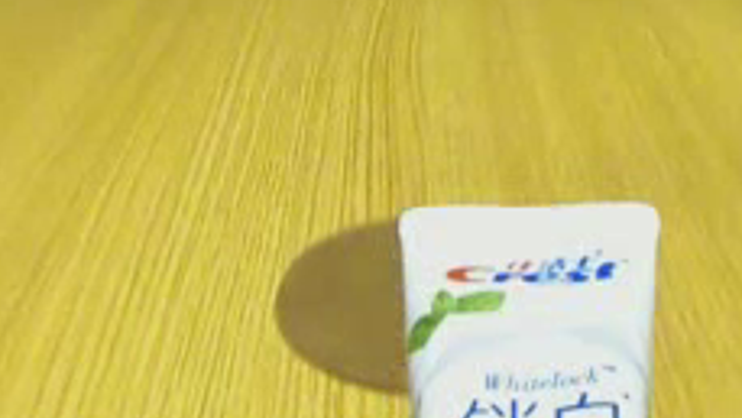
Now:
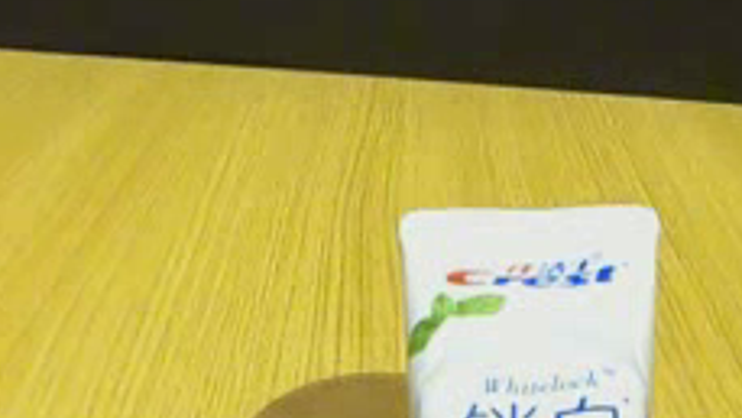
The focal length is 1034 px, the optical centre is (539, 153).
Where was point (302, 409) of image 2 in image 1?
[336, 254]
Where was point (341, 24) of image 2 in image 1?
out of view
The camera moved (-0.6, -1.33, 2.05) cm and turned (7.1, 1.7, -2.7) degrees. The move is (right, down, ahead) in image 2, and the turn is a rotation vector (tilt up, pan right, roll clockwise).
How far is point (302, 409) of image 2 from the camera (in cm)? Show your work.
Same point in image 1: (336, 254)
Lens distortion: too large to triangulate
Estimated depth ≈ 29.6 cm
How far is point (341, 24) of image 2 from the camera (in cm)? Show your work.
Same point in image 1: out of view, so can't triangulate
Estimated depth ≈ 60.9 cm
